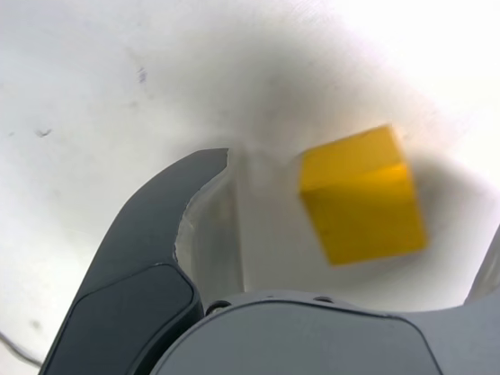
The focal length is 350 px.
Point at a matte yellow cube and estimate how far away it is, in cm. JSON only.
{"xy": [356, 186], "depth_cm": 13.4}
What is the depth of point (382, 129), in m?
0.153
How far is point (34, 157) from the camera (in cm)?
21.2
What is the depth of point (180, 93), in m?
0.170
